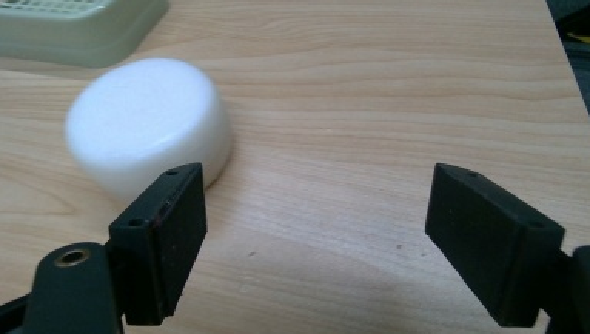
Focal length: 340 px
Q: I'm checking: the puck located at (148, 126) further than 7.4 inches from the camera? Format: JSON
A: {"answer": false}
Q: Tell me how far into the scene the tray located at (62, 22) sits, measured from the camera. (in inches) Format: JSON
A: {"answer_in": 7.4}
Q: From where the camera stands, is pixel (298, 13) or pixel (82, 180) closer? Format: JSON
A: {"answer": "pixel (82, 180)"}
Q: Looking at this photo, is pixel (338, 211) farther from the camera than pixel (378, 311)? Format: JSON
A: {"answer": true}
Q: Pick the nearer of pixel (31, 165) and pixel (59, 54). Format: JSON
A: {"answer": "pixel (31, 165)"}
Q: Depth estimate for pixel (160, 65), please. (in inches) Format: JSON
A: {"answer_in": 5.8}
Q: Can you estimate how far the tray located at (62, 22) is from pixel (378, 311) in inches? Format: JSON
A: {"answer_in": 8.7}
